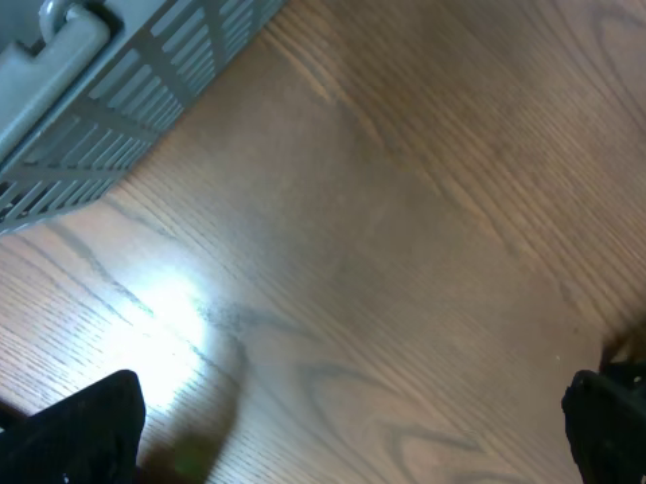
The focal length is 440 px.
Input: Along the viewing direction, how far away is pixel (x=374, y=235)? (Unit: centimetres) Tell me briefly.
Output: Roughly 41.8 cm from the viewpoint.
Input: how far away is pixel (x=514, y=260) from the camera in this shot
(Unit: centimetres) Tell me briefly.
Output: It's 44.0 cm away.
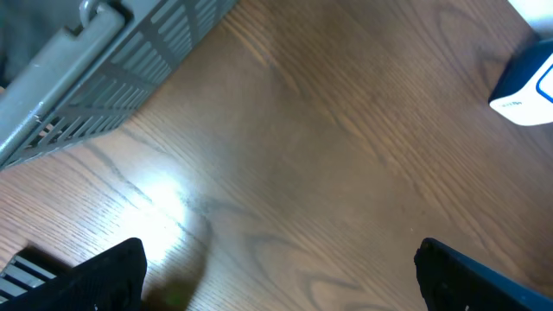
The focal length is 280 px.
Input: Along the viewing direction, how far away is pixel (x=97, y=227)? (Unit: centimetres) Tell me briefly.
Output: Roughly 37.7 cm from the viewpoint.
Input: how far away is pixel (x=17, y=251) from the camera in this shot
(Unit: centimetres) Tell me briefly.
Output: It's 36.1 cm away.
